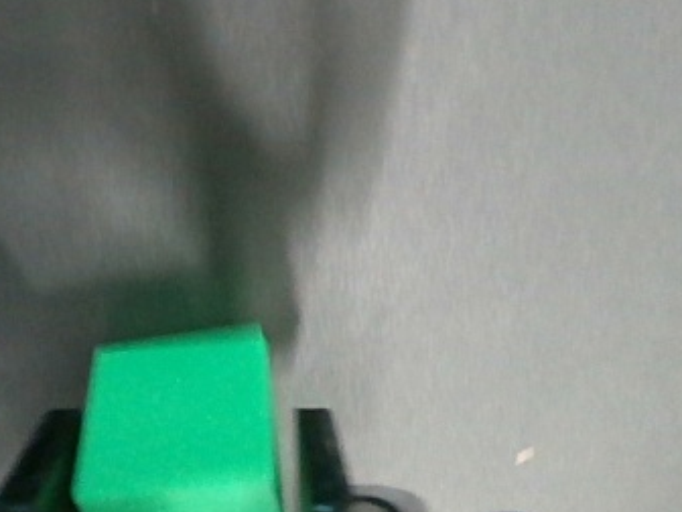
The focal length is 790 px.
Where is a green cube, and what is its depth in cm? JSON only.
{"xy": [177, 470], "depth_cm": 12.9}
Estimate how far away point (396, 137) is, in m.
0.134
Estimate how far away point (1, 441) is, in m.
0.171
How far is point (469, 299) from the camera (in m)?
0.155
